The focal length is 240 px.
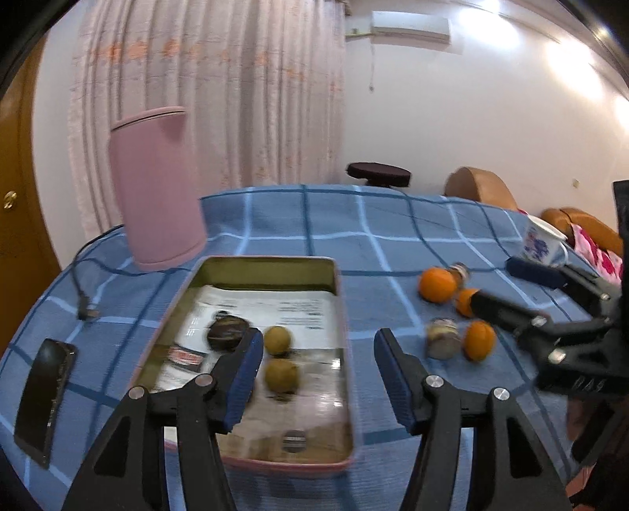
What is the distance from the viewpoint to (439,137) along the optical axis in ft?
6.67

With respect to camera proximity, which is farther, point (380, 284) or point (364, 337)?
point (380, 284)

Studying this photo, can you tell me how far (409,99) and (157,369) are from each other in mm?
2808

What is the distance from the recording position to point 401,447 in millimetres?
134

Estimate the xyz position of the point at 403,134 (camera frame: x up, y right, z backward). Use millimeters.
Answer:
(1461, 923, -2179)

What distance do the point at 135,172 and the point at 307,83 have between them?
1917 millimetres

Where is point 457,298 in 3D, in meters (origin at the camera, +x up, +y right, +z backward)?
(-0.033, 0.169, -0.255)

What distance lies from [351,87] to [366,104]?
269 mm

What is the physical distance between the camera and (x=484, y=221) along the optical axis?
0.45m

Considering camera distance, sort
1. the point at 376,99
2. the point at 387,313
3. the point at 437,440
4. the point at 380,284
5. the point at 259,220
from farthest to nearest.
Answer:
1. the point at 376,99
2. the point at 259,220
3. the point at 380,284
4. the point at 387,313
5. the point at 437,440

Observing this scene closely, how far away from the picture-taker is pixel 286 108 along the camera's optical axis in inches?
56.11

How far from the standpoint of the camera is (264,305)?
25.7cm

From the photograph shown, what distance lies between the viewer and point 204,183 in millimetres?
1087

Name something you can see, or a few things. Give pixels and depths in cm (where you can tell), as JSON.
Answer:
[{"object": "pink kettle", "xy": [157, 189], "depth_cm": 25.6}, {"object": "black phone", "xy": [43, 397]}, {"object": "pink metal tray", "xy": [341, 315]}, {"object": "dark brown fruit", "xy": [226, 332], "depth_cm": 18.6}]

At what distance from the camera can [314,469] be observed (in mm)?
93

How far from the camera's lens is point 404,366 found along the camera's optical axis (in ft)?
0.28

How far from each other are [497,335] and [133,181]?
19.48 inches

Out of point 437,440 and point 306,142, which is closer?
point 437,440
